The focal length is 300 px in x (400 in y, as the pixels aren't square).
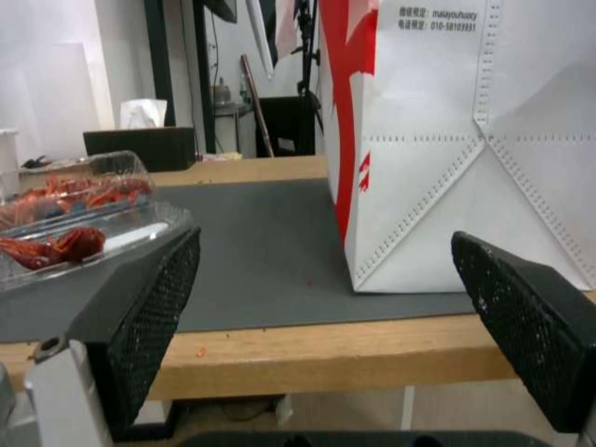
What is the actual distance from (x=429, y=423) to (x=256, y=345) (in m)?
1.13

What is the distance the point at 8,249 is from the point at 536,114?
49.5 centimetres

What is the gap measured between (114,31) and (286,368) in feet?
3.02

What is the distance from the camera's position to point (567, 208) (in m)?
0.23

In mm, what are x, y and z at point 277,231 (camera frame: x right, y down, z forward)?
(-29, 6, 388)

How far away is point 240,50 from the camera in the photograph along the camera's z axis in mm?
2695

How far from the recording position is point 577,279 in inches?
9.46

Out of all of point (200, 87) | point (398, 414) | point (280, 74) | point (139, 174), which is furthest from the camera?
point (280, 74)

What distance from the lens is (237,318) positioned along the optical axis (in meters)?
0.24

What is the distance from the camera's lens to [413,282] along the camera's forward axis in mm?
249

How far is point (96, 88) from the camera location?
0.78 meters

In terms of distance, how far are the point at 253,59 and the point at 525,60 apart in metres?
2.80

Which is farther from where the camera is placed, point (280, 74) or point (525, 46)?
point (280, 74)

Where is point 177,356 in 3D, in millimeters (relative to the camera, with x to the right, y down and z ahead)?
(-87, 70, 215)

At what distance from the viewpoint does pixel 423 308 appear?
236mm

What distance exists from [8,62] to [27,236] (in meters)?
0.67

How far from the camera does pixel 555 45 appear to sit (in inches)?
8.09

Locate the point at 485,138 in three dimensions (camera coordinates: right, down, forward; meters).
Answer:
(0.137, -0.049, 0.221)

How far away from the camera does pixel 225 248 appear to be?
36.1 centimetres

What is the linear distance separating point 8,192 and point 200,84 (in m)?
0.96

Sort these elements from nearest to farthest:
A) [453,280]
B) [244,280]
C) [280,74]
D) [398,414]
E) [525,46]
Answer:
[525,46], [453,280], [244,280], [398,414], [280,74]

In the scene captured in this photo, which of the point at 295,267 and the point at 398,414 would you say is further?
the point at 398,414

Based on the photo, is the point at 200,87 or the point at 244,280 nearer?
the point at 244,280
